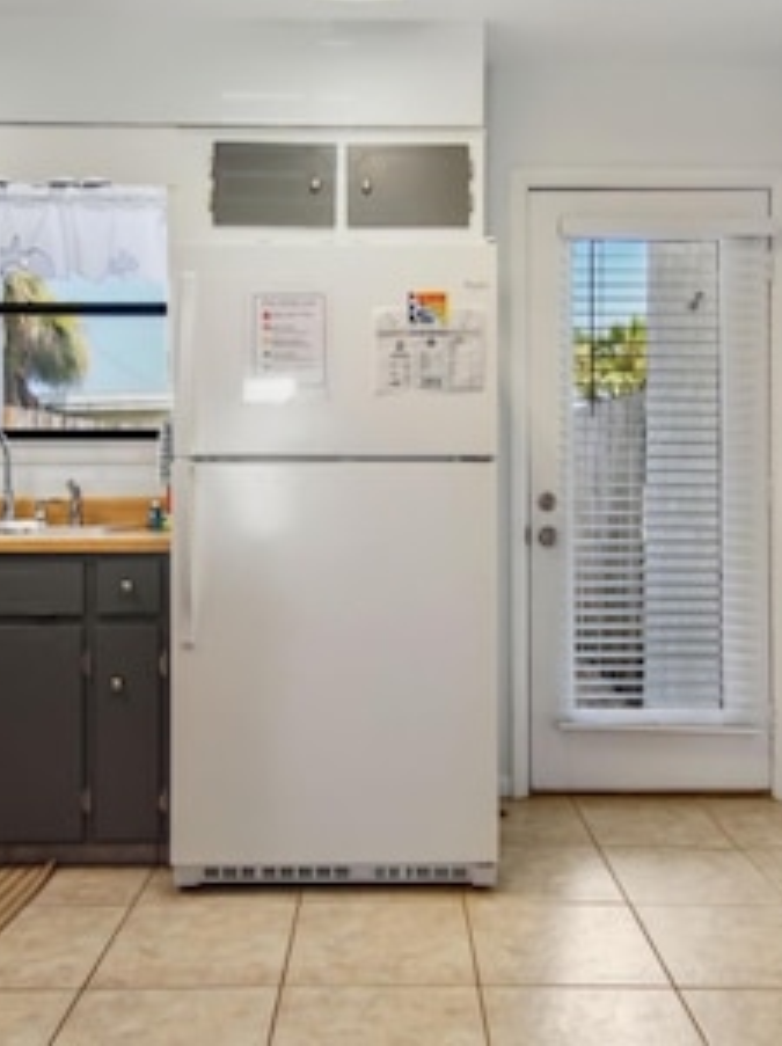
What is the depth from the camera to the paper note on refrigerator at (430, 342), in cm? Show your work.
Edges: (374, 342), (487, 342)
Real size across the line of sight ≈ 30.5 cm
Size in pixels = 487 − 374 = 113 px
Focal length ≈ 1020 px
Distance = focal length × real size ÷ size in pixels = 1020 × 30.5 ÷ 113 = 275.3 cm
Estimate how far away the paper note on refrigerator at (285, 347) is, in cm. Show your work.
Edges: (285, 291), (285, 402)
Real size across the line of sight ≈ 29.9 cm
Size in pixels = 402 − 291 = 111 px
Distance = focal length × real size ÷ size in pixels = 1020 × 29.9 ÷ 111 = 274.8 cm
